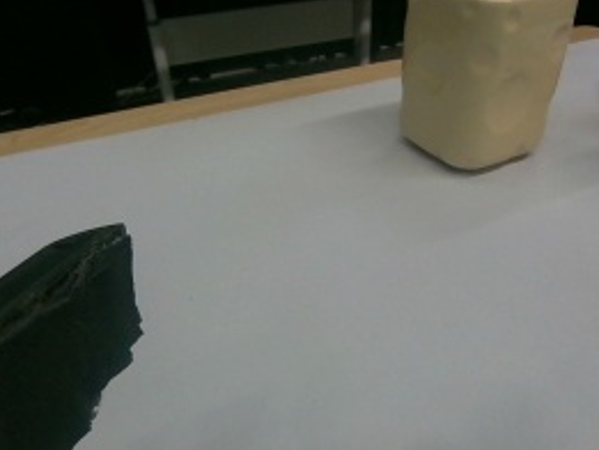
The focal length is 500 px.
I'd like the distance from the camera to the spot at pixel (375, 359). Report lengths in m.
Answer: Around 0.211m.
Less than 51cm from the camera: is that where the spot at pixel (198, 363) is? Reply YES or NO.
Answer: YES
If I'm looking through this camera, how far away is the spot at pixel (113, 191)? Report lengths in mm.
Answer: It's about 331mm away.
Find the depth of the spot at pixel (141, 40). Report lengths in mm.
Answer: I'd estimate 1642mm.
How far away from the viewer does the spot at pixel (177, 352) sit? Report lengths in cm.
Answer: Roughly 22.0cm from the viewpoint.
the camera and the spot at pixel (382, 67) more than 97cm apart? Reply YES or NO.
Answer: NO
